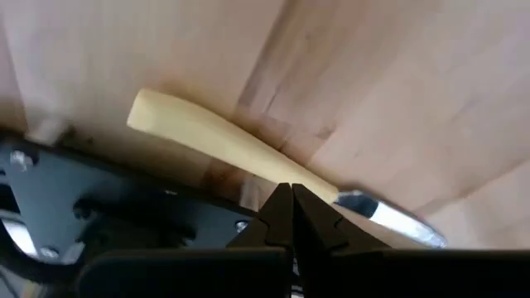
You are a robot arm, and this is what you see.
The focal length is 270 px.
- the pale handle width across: 1.7 centimetres
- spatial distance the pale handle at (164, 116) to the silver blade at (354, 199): 10.9 centimetres
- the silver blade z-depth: 15.2 centimetres
